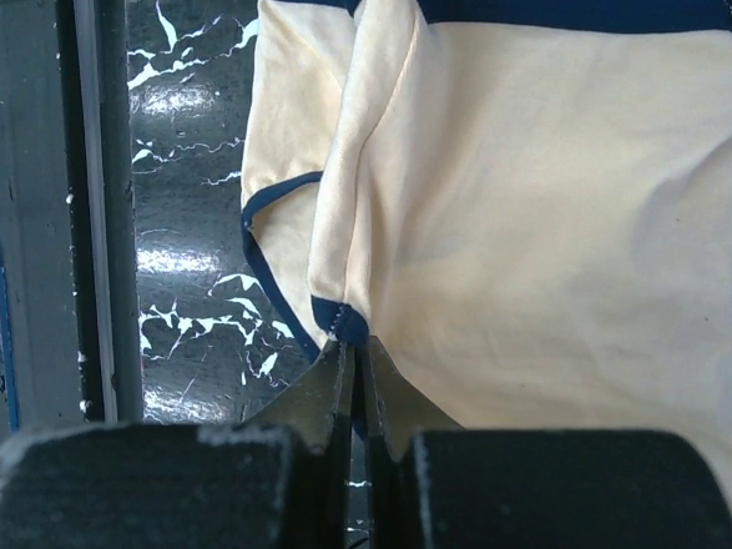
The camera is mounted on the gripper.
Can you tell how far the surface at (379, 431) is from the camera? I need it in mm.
76 mm
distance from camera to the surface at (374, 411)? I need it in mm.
86 mm
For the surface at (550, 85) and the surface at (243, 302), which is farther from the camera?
the surface at (243, 302)
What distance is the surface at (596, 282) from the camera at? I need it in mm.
148 mm
